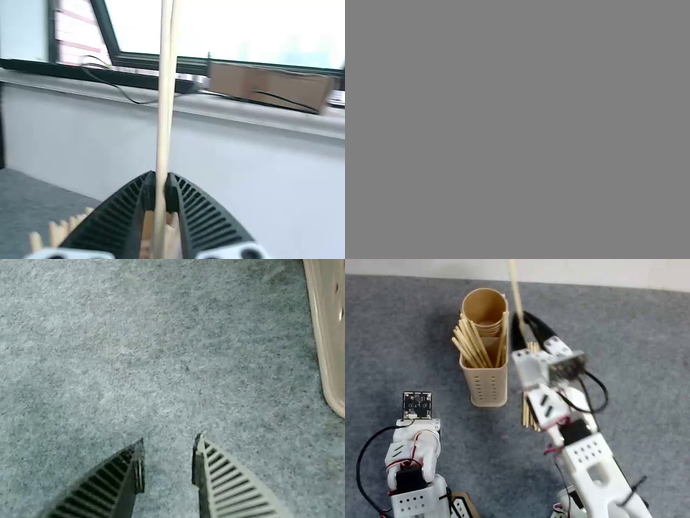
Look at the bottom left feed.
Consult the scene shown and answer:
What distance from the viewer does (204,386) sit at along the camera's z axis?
18.5cm

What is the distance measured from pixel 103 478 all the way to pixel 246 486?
46 millimetres

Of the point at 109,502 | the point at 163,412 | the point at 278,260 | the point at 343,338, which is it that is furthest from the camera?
the point at 278,260

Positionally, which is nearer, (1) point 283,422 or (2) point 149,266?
(1) point 283,422

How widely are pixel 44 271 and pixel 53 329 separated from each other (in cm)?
6.1

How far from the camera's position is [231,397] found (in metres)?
0.179

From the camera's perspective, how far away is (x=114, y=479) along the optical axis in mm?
106

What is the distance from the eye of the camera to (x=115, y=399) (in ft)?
0.626

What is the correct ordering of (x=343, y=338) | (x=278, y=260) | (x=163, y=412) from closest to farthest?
(x=343, y=338) < (x=163, y=412) < (x=278, y=260)

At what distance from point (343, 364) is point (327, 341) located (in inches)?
1.00

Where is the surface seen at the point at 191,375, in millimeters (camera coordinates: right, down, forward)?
(11, -7, 190)

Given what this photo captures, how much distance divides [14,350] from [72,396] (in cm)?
6.3

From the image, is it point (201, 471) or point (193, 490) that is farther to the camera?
point (193, 490)

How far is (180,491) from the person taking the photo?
160 mm

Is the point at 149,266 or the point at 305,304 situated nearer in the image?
the point at 305,304

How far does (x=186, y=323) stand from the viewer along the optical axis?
20.8 centimetres

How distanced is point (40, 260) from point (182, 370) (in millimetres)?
162

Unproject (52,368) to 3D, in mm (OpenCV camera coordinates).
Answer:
(-78, -13, 210)

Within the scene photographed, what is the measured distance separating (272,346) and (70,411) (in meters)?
0.123

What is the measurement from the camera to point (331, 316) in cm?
17.0

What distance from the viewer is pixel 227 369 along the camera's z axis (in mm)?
188

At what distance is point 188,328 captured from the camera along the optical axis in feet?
0.676

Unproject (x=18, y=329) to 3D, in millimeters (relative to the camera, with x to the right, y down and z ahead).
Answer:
(-110, -42, 232)
